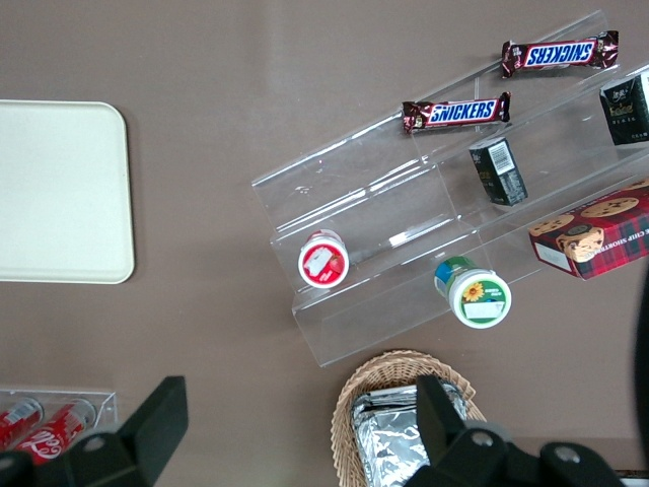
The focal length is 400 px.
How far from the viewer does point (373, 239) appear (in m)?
0.580

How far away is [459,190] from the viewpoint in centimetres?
56.8

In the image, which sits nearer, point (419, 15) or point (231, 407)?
point (419, 15)

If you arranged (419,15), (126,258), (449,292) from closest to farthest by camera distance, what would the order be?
(449,292)
(419,15)
(126,258)

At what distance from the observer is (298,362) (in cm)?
61.9

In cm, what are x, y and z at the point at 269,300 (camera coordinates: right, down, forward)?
(-9.2, 9.1, 60.4)

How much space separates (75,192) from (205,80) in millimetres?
246

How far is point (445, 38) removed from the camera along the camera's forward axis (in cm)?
53.3

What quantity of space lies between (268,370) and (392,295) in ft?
0.753

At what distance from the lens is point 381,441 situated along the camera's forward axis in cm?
53.3

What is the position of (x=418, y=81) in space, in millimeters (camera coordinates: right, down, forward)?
(118, -214, 543)

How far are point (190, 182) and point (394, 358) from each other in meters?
0.392

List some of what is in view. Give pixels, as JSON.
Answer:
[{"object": "tray", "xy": [62, 194]}]

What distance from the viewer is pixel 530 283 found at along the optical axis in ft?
1.936

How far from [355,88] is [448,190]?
0.191 meters

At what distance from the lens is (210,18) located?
21.00 inches

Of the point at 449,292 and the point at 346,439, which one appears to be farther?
the point at 346,439

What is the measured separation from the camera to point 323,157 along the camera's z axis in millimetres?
556
